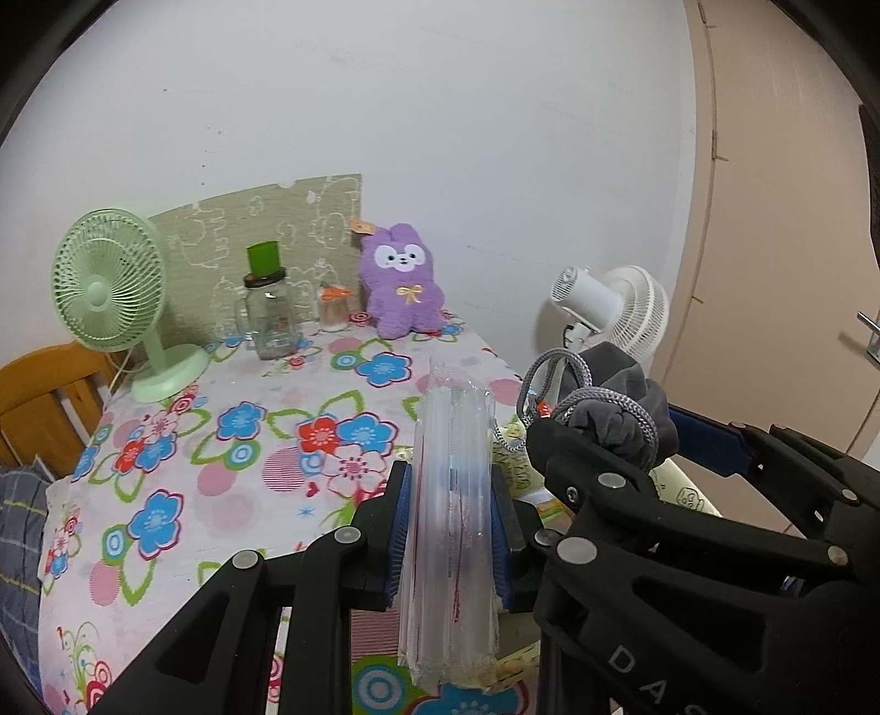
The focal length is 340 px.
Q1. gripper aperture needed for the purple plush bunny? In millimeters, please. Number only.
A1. 117

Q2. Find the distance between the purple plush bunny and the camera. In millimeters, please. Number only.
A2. 552

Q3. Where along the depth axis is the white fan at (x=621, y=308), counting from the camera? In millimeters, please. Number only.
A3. 679

